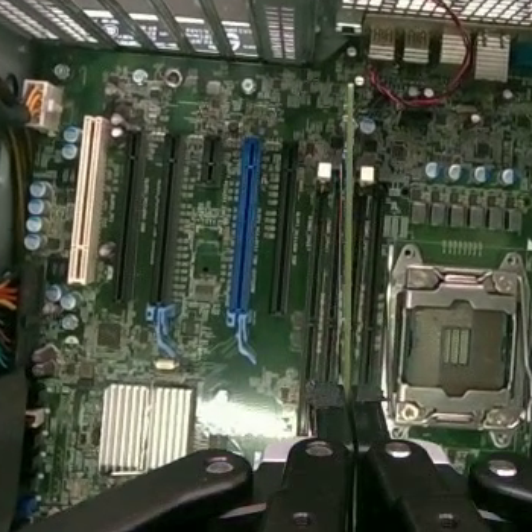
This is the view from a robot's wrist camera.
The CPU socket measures 2.9 inches across.
